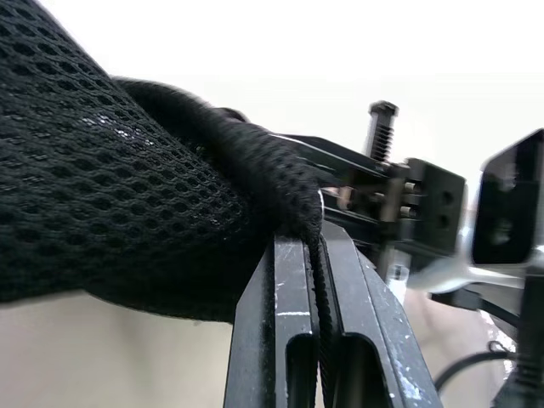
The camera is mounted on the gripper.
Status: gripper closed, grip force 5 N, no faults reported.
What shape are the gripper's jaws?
They are long and narrow, tapering toward the tips.

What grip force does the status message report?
5 N

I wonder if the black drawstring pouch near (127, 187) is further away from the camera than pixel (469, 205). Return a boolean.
False

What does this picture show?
A gripper's dark jaws hold a piece of black mesh fabric, with blurry mechanical parts and a cable against a pale background.

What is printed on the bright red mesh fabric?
The mesh fabric is black, not red, and no print is visible on it.

